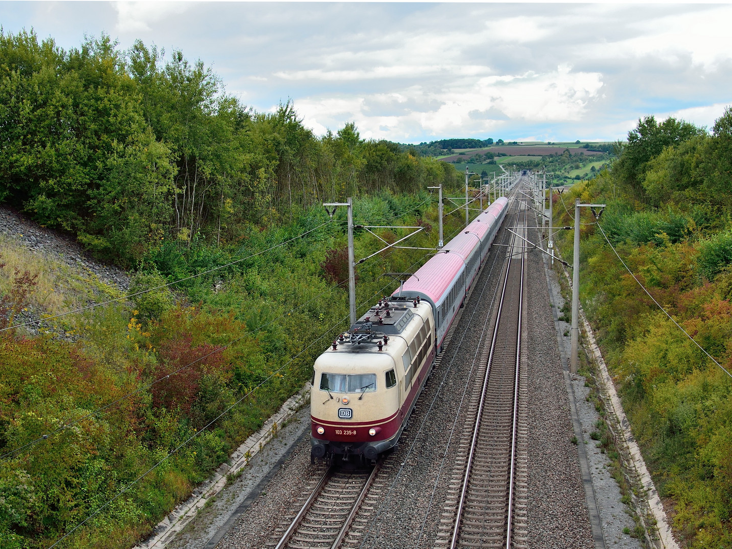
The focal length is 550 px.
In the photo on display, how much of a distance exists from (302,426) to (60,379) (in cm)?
789

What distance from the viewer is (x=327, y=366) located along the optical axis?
14.6 meters

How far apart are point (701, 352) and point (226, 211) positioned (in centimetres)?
2233

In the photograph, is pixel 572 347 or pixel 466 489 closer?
pixel 466 489

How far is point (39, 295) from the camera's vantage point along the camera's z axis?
17.0 meters

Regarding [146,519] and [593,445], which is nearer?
[146,519]

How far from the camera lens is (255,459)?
53.1 feet

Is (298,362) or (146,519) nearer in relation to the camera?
(146,519)

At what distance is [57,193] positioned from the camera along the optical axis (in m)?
23.0

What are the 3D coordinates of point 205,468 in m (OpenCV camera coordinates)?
(-4.47, 5.41, 15.05)

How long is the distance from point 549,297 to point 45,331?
96.2ft

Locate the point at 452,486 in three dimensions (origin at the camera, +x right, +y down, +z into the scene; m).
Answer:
(2.23, 5.51, 14.28)

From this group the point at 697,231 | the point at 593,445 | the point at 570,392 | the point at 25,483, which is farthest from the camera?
the point at 697,231

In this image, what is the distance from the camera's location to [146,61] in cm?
2745

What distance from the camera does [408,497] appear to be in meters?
13.8

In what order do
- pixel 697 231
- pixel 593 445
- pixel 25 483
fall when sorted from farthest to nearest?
pixel 697 231 > pixel 593 445 > pixel 25 483

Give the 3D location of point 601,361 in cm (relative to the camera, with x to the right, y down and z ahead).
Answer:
(1009, 374, 2369)

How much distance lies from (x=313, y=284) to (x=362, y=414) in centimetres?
1472

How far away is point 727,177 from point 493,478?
79.2ft

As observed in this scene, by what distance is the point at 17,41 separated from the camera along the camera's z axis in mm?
23034

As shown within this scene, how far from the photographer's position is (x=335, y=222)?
40483 mm

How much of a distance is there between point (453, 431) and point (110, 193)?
17074mm

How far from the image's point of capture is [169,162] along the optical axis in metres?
24.8
